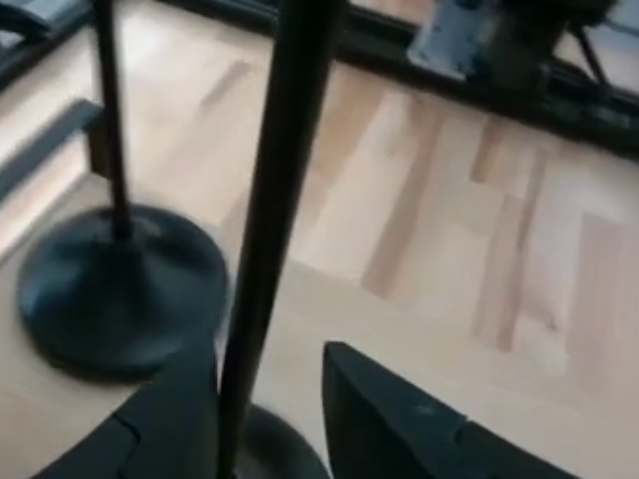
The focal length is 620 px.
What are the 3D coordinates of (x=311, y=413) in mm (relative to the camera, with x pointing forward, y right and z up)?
(286, -5, -80)

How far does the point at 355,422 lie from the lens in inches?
3.47

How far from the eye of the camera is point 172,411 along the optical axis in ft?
0.245

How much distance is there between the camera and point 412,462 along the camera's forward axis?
7.0 centimetres

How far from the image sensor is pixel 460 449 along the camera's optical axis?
0.071 m

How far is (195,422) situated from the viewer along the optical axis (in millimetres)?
73

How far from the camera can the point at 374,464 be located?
0.267ft

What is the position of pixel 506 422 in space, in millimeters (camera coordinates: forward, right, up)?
(314, 89, -89)

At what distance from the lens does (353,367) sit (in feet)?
0.312

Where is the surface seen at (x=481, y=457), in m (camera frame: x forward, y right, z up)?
(0.069, 0.017, -0.023)

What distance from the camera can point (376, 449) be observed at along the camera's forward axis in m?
0.081

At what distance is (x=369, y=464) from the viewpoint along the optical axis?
0.275 ft
